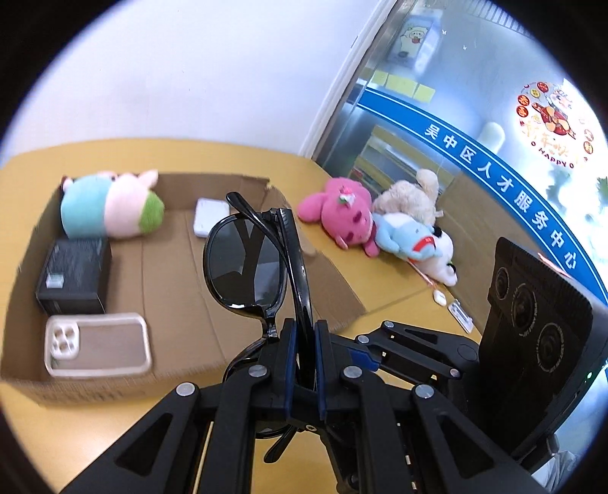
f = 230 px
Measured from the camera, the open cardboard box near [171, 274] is 300 millimeters away.
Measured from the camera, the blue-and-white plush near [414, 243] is 515 millimeters away.
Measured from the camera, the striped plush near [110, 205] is 238 millimeters away.
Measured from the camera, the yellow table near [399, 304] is 488 millimeters away.
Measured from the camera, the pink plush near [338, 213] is 509 millimeters away.
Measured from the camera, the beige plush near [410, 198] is 562 millimeters away.
